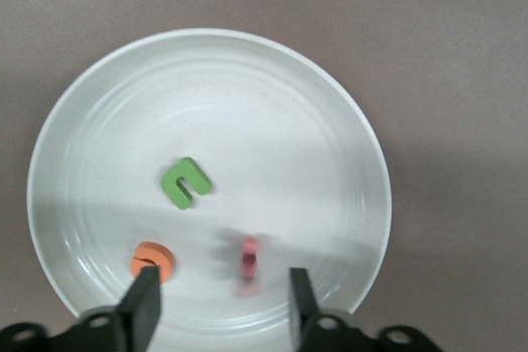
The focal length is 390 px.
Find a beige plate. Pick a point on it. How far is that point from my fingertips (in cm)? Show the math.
Where the fingertips would meet: pixel (226, 288), depth ≈ 16.4 cm
Beige plate: pixel (230, 96), depth ≈ 21.7 cm
Ahead = object depth - fingertip depth = 21.7 - 16.4 = 5.3 cm
Right of the fingertips ≈ -0.1 cm
Down from the fingertips ≈ -8.8 cm
Straight-line distance = √(ahead² + right² + down²) = √(5.3² + (-0.1)² + (-8.8)²) = 10.3 cm
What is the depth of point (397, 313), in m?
0.250
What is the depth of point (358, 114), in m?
0.203
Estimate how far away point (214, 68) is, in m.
0.210
